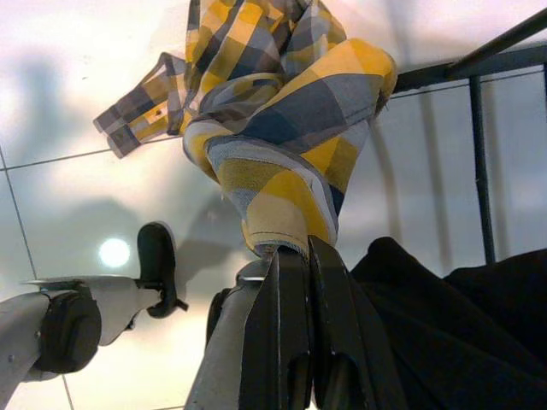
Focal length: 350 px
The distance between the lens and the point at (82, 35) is 637 mm.
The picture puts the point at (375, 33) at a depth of 613 mm.
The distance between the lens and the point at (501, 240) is 645 mm.
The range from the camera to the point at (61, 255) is 693 mm.
